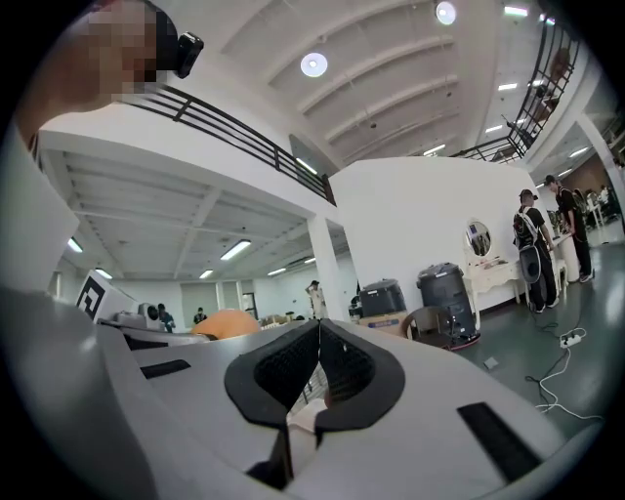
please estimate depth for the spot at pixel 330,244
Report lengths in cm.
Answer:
227.7 cm.
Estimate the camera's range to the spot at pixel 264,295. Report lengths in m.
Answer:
5.952 m.
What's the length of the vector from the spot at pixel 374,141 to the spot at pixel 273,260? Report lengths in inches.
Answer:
239.6 in.
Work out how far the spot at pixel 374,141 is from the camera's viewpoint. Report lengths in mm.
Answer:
4938 mm.
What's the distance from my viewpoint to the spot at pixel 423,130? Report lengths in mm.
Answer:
4290 mm.
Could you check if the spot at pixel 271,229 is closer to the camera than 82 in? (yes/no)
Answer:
No.
